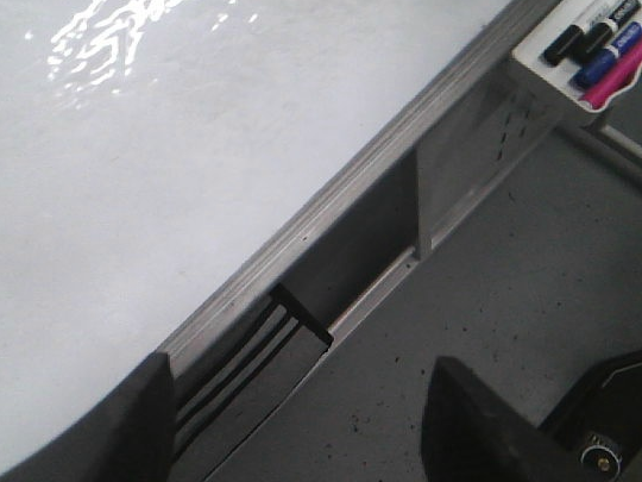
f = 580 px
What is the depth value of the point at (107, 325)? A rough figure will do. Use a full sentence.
The depth of the point at (107, 325) is 27 cm.
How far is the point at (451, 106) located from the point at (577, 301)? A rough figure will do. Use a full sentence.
A string stretched from the point at (451, 106) to the point at (577, 301) would measure 88 cm.
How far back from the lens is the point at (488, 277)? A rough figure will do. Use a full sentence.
In camera coordinates, the point at (488, 277) has a depth of 112 cm.
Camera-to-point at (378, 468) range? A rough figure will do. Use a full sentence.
The estimated depth of the point at (378, 468) from the camera is 104 cm.
